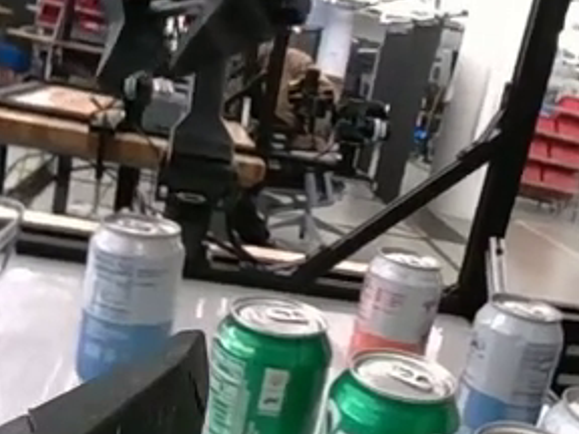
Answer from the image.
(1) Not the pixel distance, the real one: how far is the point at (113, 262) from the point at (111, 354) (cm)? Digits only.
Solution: 6.1
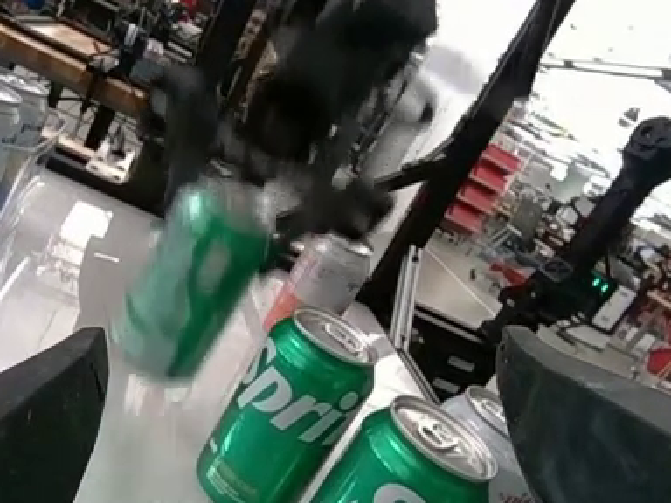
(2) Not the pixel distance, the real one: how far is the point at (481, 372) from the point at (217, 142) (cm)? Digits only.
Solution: 72.7
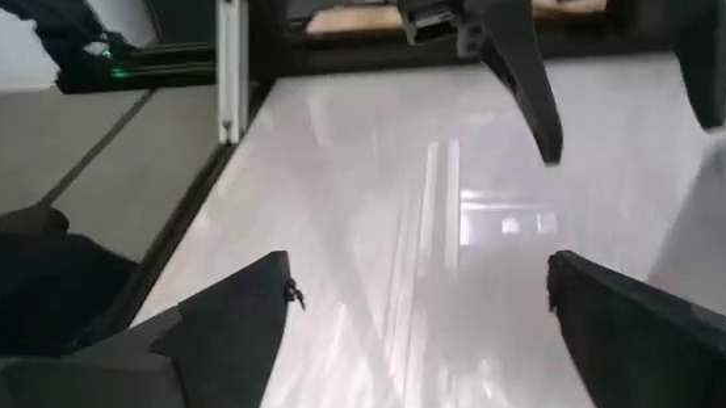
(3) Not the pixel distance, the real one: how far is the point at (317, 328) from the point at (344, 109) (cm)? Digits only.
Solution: 21.1
